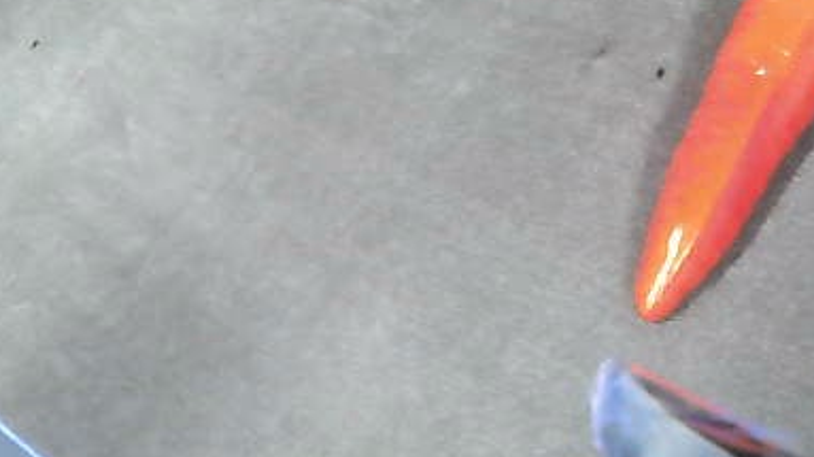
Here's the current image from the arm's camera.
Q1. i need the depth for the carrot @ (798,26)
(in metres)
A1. 0.32

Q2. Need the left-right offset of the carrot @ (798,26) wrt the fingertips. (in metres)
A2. right 0.17

